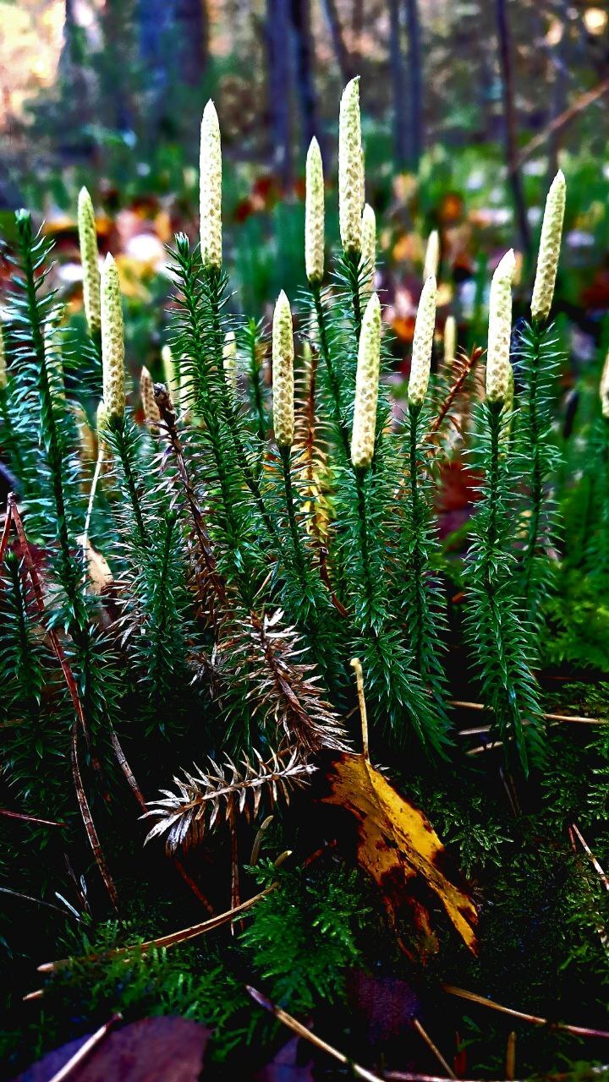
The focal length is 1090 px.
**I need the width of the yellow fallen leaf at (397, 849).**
I'd say 0.5 inches.

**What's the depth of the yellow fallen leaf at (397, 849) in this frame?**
7.6 inches, roughly.

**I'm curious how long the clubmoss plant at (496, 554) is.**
Best guess, 3.8 inches.

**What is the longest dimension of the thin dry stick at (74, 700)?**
It's 3.0 inches long.

